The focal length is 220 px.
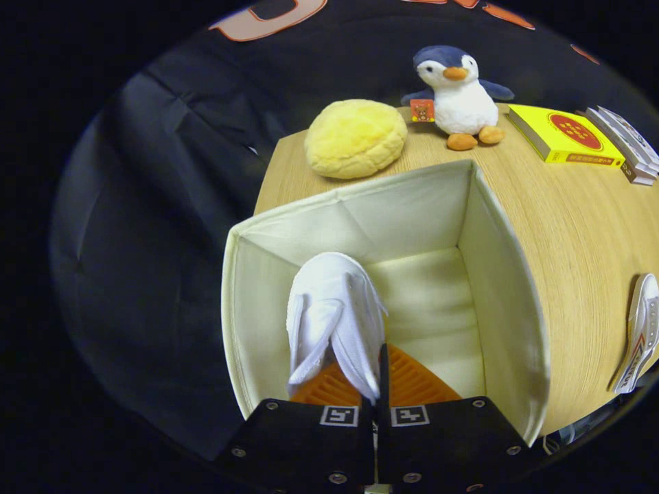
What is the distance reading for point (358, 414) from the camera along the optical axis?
5.9 centimetres

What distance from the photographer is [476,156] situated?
28.0 cm

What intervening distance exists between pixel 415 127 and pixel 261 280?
0.399m

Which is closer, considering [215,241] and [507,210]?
[507,210]

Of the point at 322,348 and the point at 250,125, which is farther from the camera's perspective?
the point at 250,125

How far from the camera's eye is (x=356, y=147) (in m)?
0.268

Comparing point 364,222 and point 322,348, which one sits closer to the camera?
point 322,348

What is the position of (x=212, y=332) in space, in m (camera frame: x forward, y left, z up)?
(0.655, 0.423, -0.323)

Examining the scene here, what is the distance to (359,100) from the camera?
279 mm

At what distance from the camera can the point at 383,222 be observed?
0.183 meters

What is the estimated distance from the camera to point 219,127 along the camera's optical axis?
1.920 feet

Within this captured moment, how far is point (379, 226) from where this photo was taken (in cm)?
18.9

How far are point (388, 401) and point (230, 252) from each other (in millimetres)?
162

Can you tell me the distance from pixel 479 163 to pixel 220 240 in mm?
839

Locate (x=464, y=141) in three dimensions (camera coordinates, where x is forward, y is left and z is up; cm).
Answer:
(27.4, -20.2, 19.9)

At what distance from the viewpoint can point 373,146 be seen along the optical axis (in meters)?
0.269

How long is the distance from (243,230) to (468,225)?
193 millimetres

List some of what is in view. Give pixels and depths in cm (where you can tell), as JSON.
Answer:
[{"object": "open cream storage box", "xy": [511, 287], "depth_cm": 9.6}, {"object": "counter", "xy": [587, 226]}, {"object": "white shoe", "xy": [333, 309]}]
